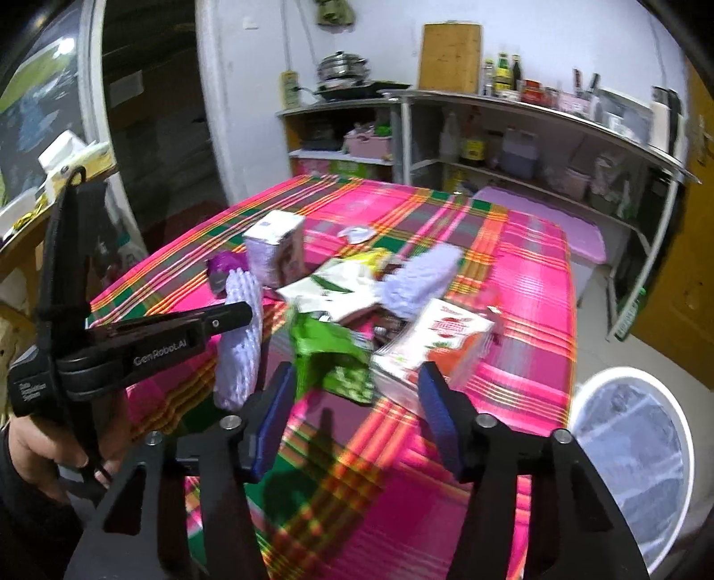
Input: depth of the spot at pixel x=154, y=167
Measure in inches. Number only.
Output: 85.9
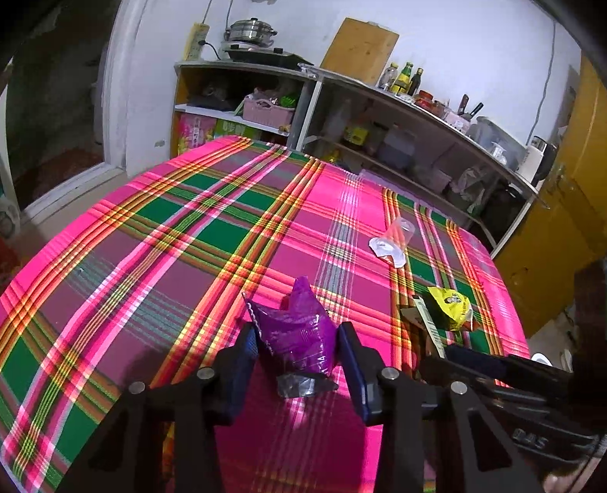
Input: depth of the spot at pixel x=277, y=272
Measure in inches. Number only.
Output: 7.4
